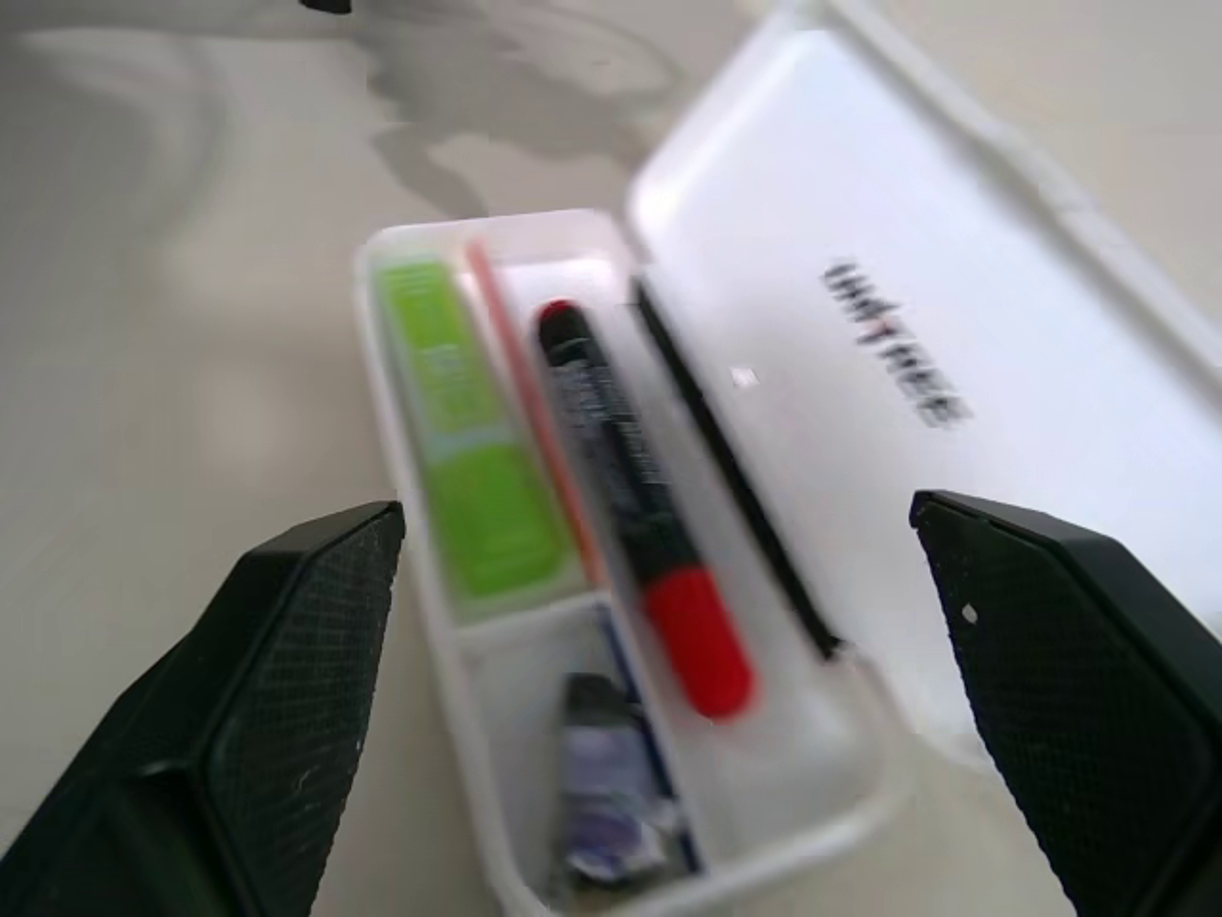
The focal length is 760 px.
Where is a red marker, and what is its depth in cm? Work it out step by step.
Pixel: (680, 597)
Opposite edges: (613, 522), (669, 495)
Size in pixels = √((669 - 613)² + (522 - 495)²) = 62 px
Actual size ≈ 1.6 cm
Distance from the camera = focal length · actual size / size in pixels = 760 · 1.6 / 62 = 19.6 cm
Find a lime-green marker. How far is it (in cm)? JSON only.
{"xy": [503, 535], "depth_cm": 19.9}
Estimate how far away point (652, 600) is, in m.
0.187
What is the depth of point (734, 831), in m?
0.161
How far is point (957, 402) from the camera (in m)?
0.200
